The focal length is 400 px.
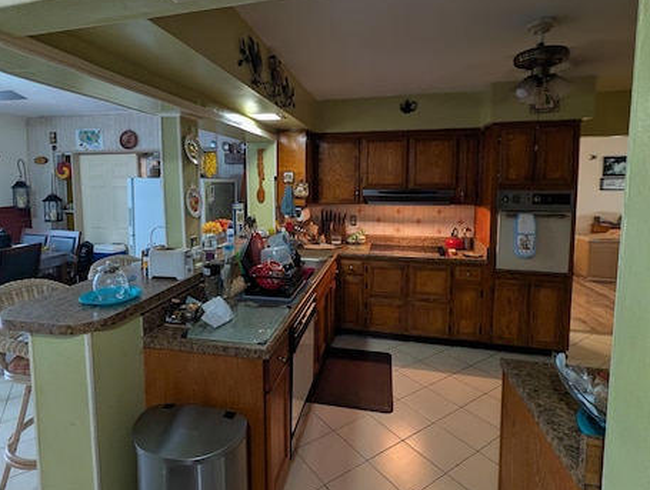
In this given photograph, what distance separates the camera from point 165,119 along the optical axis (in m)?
2.49

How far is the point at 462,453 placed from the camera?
254 cm

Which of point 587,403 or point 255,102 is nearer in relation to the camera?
point 587,403

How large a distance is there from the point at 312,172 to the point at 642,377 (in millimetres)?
3704

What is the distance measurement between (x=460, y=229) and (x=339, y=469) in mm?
2923

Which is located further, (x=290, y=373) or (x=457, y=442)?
(x=457, y=442)

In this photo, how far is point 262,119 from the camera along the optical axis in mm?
3414

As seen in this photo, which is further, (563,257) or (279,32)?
(563,257)

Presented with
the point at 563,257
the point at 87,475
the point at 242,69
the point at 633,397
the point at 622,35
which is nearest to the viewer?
the point at 633,397

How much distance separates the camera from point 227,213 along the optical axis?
191 inches

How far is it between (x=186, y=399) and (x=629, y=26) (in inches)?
125

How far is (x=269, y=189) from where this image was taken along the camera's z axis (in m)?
4.24

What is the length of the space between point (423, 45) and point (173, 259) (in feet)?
6.90

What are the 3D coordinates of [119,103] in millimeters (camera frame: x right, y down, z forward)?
(-1145, -786, 2038)

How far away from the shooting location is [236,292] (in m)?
2.49

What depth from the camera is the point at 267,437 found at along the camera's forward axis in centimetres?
178

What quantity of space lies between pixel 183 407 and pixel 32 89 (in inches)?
151

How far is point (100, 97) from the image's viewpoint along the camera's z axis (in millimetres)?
1906

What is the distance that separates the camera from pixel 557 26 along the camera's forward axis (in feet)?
7.97

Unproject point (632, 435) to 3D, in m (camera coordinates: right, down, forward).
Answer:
(0.63, 0.39, 0.93)

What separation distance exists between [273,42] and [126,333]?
1.95m

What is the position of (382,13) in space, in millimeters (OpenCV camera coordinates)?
(295, -1248, 2095)

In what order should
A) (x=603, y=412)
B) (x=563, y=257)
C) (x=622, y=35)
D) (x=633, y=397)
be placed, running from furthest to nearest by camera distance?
(x=563, y=257) > (x=622, y=35) > (x=603, y=412) > (x=633, y=397)
